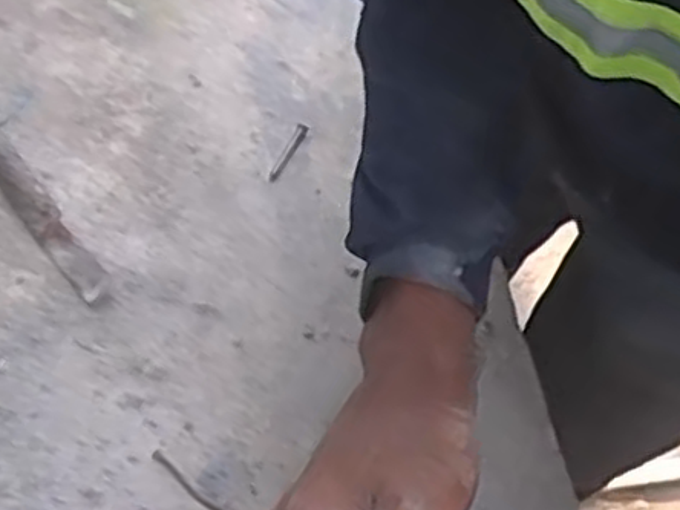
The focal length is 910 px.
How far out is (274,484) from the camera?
20.09 inches

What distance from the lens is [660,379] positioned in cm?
69.9

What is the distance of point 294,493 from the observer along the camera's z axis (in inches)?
14.33

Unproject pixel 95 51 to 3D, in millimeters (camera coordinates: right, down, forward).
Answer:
(-175, -146, 634)

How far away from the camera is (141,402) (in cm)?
51.0

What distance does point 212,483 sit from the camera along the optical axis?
1.625ft

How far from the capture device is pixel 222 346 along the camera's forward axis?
1.761ft

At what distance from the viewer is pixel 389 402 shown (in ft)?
1.261

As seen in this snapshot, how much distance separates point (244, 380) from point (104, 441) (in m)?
0.088

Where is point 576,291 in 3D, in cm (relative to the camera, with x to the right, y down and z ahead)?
(15.1, 2.5, 64.7)

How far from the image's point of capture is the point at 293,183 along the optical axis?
0.605 m

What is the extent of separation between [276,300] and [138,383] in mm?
99

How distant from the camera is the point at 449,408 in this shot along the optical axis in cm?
37.7

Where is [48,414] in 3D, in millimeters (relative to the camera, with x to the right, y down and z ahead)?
(-167, 92, 499)
